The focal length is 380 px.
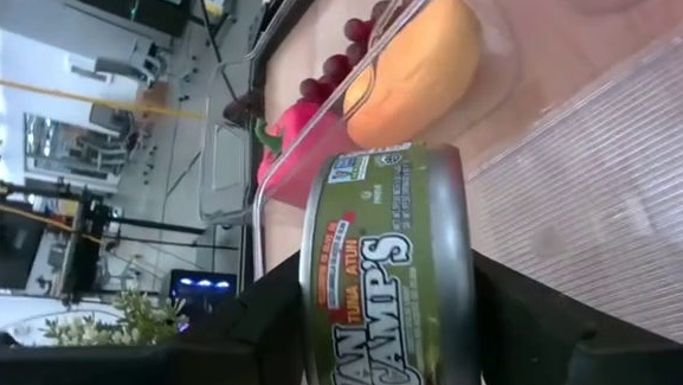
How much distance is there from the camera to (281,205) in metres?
0.304

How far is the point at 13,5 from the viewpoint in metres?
3.549

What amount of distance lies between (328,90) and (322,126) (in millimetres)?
55

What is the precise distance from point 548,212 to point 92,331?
27.6 centimetres

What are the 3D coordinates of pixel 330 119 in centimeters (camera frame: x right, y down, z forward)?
(-0.7, -4.8, 25.4)

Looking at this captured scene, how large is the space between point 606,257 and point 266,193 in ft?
0.704

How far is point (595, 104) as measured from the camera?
0.177 metres

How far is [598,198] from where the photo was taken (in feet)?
0.555

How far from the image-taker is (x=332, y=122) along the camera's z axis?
254 millimetres

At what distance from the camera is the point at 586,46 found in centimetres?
18.5

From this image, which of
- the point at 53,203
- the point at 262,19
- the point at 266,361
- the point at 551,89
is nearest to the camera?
the point at 266,361

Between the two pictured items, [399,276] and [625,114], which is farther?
[625,114]

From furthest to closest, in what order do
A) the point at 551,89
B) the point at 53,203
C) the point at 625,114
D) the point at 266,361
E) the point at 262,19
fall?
the point at 53,203, the point at 262,19, the point at 551,89, the point at 625,114, the point at 266,361

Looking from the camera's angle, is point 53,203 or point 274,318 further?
point 53,203

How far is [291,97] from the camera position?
45.5 cm

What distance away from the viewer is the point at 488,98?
22.6cm

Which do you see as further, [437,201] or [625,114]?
[625,114]

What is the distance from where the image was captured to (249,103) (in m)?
0.513

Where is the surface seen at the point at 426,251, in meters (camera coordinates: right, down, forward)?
(0.017, 0.012, 0.078)

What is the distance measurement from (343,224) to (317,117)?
18.1 cm

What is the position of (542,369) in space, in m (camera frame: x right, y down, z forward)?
(0.035, 0.030, 0.064)

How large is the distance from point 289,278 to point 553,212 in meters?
0.153

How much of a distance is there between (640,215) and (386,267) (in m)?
0.138
